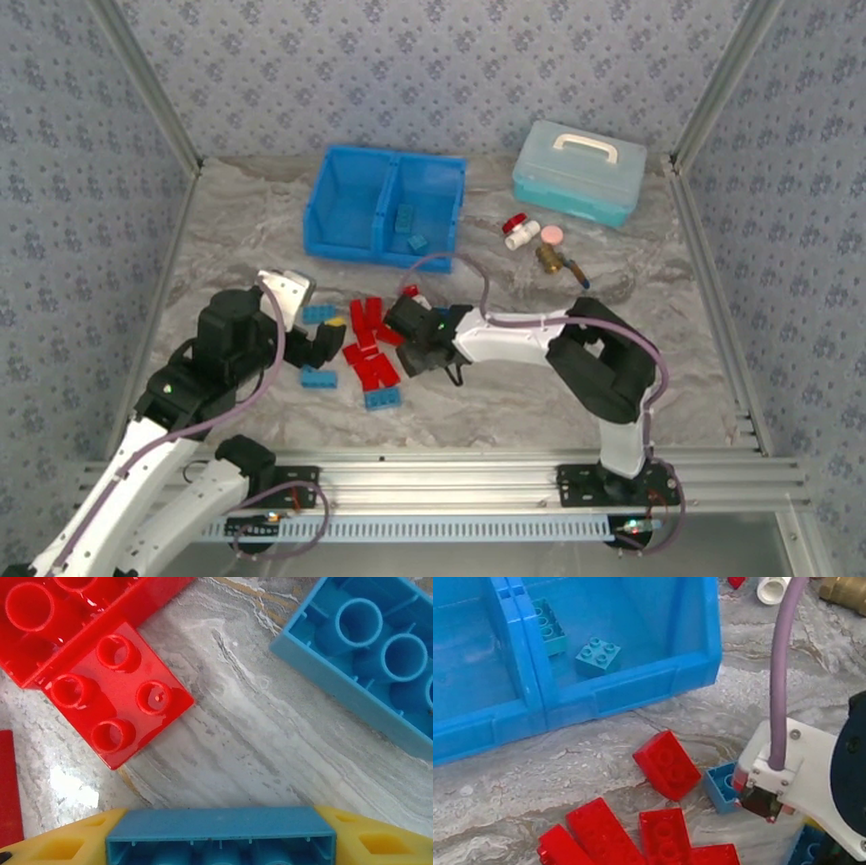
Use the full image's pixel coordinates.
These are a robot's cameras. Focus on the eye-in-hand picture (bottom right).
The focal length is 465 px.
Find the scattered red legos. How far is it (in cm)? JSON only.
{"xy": [673, 857], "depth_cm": 32.3}
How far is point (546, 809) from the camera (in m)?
0.37
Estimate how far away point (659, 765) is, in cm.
36.4
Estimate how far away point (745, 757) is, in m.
0.25
